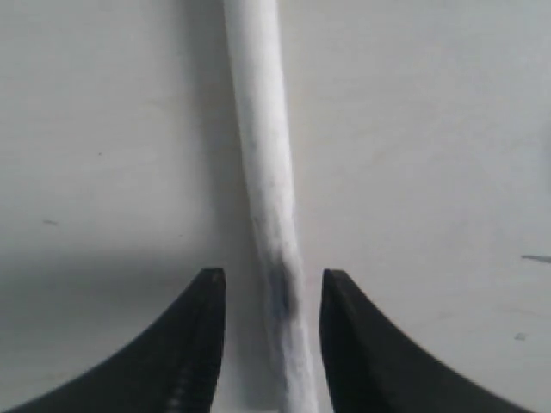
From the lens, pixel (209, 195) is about 14 centimeters away.
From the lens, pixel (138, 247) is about 14 centimeters away.
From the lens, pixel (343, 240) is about 14 centimeters away.
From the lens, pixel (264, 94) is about 13 centimeters away.
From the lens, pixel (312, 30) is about 12 centimeters away.
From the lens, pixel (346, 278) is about 11 centimeters away.
